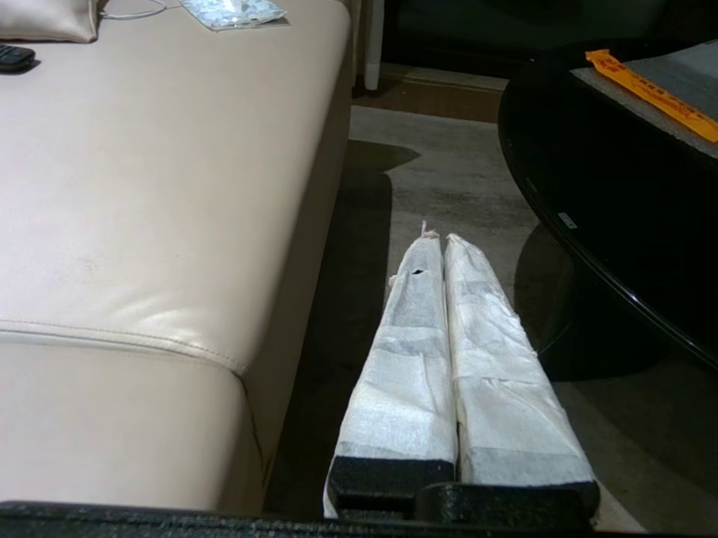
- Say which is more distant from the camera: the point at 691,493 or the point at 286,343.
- the point at 691,493
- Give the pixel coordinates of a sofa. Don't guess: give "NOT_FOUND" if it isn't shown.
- 101,194
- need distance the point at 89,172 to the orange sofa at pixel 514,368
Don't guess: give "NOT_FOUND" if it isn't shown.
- NOT_FOUND
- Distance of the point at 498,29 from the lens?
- 164.6 cm
